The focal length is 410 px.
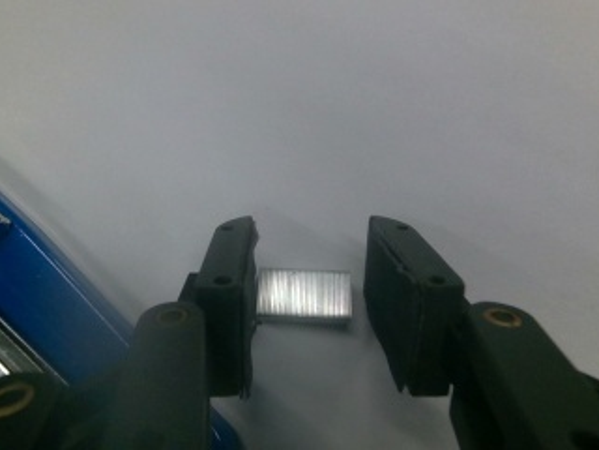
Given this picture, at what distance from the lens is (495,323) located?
0.214ft

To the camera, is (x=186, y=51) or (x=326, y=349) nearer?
(x=326, y=349)

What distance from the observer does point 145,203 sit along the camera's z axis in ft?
0.387

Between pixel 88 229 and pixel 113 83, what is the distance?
0.175 ft

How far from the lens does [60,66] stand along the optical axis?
137mm

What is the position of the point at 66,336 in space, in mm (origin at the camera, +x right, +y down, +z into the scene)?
(-53, 26, 90)

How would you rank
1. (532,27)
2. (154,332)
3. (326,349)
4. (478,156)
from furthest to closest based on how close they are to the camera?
(532,27) > (478,156) > (326,349) > (154,332)

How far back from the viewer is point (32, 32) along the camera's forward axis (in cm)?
14.2

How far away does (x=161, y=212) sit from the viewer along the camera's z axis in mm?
117

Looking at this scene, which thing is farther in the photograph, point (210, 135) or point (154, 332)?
point (210, 135)

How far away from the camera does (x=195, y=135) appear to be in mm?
127

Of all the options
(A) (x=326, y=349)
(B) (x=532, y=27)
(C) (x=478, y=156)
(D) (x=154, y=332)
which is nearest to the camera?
(D) (x=154, y=332)

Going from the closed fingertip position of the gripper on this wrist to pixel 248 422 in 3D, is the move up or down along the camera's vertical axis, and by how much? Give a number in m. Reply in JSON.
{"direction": "down", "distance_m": 0.041}

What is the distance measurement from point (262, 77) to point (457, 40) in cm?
6.9

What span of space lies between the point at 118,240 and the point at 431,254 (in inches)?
3.31

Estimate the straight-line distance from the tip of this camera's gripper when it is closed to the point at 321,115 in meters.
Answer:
0.046

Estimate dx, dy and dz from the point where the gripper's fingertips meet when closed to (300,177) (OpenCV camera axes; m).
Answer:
(-0.002, -0.021, 0.010)

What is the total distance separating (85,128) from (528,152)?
13.9cm

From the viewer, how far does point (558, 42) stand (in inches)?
5.67

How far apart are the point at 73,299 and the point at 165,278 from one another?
2.3 cm

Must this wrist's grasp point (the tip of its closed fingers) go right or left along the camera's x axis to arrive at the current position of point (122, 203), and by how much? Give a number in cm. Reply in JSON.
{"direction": "left", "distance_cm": 5.4}

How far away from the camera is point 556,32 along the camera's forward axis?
0.146 meters

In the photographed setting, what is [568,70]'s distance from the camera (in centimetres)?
14.0

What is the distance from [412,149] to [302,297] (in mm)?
58

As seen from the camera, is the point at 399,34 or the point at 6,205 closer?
the point at 6,205

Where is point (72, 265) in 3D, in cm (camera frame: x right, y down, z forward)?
(-6.2, 1.1, 10.7)

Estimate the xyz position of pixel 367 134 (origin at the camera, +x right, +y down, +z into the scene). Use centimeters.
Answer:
(2.1, -2.8, 12.9)
